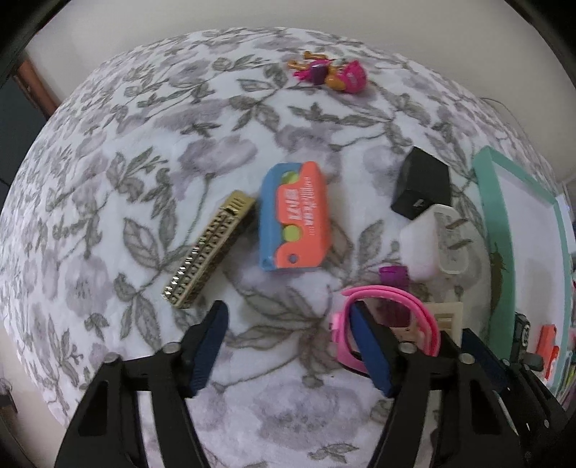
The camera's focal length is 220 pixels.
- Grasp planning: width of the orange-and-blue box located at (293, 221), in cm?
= 4.3
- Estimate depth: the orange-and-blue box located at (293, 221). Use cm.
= 12.8
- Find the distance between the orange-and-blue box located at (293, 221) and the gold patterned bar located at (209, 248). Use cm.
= 5.2
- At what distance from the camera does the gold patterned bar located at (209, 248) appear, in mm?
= 125
